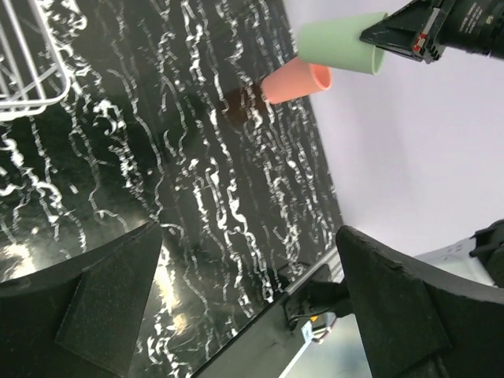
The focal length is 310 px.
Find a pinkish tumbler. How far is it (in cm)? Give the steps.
Position in the image: (295, 79)
Endpoints: (290, 60), (301, 96)
Size in pixels = sqrt((301 - 290)^2 + (96 - 60)^2) = 38 px
True size ≈ 7.4 cm
Depth = focal length * true size / size in pixels = 310 * 7.4 / 38 = 60.4 cm
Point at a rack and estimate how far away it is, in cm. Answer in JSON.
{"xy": [31, 87], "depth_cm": 33.2}
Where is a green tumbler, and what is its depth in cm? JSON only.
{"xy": [339, 43], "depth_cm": 46.0}
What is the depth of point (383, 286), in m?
0.098
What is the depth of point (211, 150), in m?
0.525
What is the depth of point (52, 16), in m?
0.363
